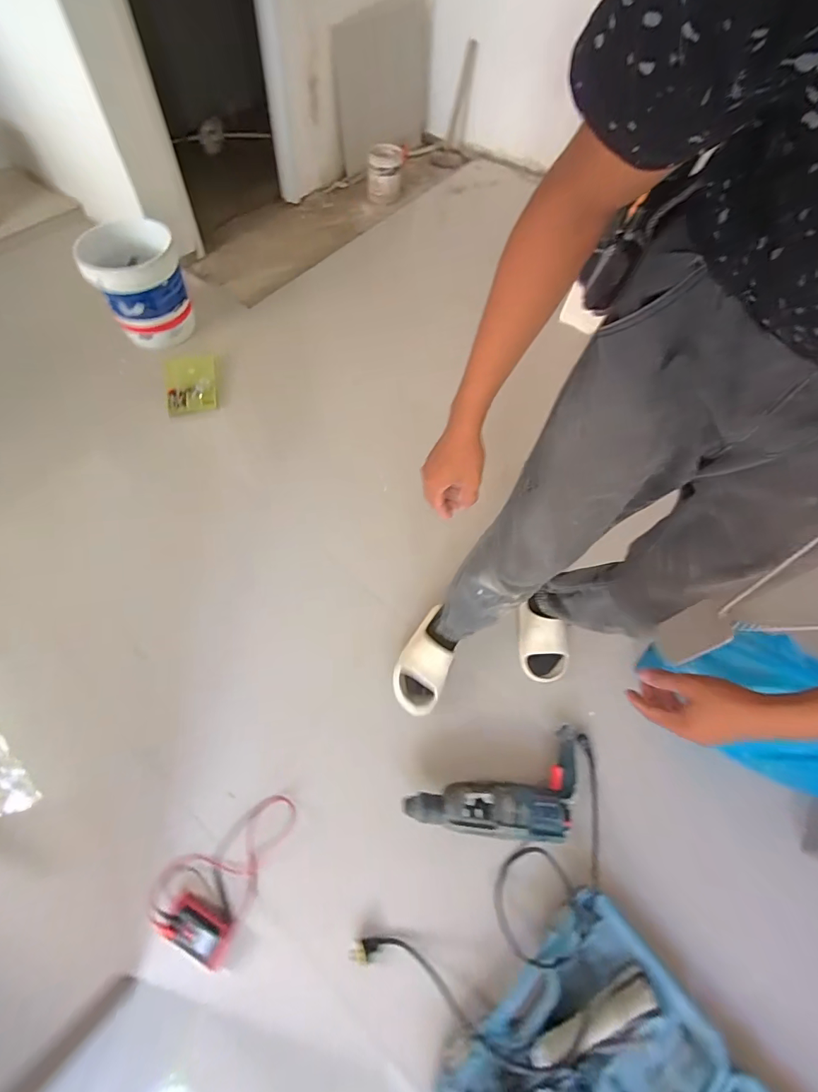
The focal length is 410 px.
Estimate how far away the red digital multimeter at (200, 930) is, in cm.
75.1
